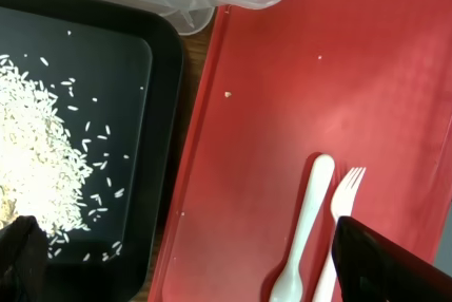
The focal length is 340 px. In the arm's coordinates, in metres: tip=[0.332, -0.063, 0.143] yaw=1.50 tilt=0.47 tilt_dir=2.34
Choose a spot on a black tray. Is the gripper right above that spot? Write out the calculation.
Black tray: at (1, 16)
Going straight down, the gripper lands at: (118, 137)
Gap right in the picture ≈ -0.070 m
Gap up in the picture ≈ 0.077 m
Picture right, in the arm's axes = (cos(yaw), sin(yaw)) = (cos(1.50), sin(1.50)) = (0.071, 0.997)
Picture up, in the arm's axes = (-sin(yaw), cos(yaw)) = (-0.997, 0.071)
Move = gap right × picture right + gap up × picture up = -0.070 × (0.071, 0.997) + 0.077 × (-0.997, 0.071) = (-0.082, -0.064) m
New position = tip + move = (0.332, -0.063) + (-0.082, -0.064) = (0.250, -0.127) m
Distance to move = √((-0.082)² + (-0.064)²) = 0.104 m
Lined up (within 0.02 m)? 0.104 ≥ 0.02, so no
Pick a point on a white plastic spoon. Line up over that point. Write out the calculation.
White plastic spoon: at (291, 284)
Going straight down, the gripper lands at: (118, 137)
Gap right in the picture ≈ 0.148 m
Gap up in the picture ≈ -0.139 m
Picture right, in the arm's axes = (cos(yaw), sin(yaw)) = (cos(1.50), sin(1.50)) = (0.071, 0.997)
Picture up, in the arm's axes = (-sin(yaw), cos(yaw)) = (-0.997, 0.071)
Move = gap right × picture right + gap up × picture up = 0.148 × (0.071, 0.997) + (-0.139) × (-0.997, 0.071) = (0.149, 0.138) m
New position = tip + move = (0.332, -0.063) + (0.149, 0.138) = (0.481, 0.075) m
Distance to move = √(0.149² + 0.138²) = 0.203 m
Lined up to begin with (within 0.02 m)? 0.203 ≥ 0.02, so no
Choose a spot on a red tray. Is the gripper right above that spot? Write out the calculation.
Red tray: at (352, 68)
Going straight down, the gripper lands at: (118, 137)
Gap right in the picture ≈ 0.202 m
Gap up in the picture ≈ 0.051 m
Picture right, in the arm's axes = (cos(yaw), sin(yaw)) = (cos(1.50), sin(1.50)) = (0.071, 0.997)
Picture up, in the arm's axes = (-sin(yaw), cos(yaw)) = (-0.997, 0.071)
Move = gap right × picture right + gap up × picture up = 0.202 × (0.071, 0.997) + 0.051 × (-0.997, 0.071) = (-0.037, 0.205) m
New position = tip + move = (0.332, -0.063) + (-0.037, 0.205) = (0.295, 0.142) m
Distance to move = √((-0.037)² + 0.205²) = 0.208 m
Lined up (within 0.02 m)? 0.208 ≥ 0.02, so no
